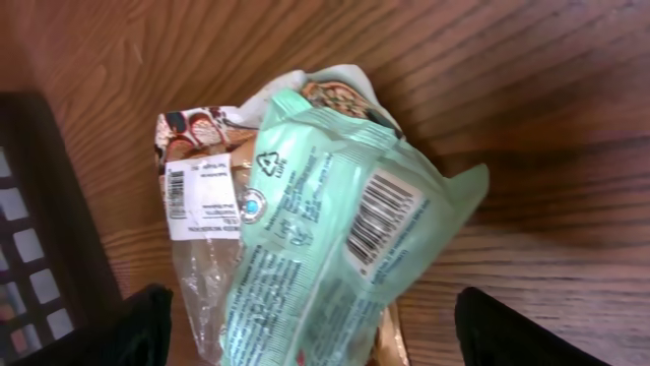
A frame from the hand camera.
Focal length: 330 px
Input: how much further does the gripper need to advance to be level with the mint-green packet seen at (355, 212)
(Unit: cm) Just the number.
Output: 1.6
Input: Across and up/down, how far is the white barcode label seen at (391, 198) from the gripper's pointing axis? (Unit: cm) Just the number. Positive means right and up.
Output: [2.0, 2.7]
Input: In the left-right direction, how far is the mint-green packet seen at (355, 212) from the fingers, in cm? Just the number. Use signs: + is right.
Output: 1.0
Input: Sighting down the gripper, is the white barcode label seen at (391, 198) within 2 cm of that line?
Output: No
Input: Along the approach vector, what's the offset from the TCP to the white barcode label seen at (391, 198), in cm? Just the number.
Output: 1.2
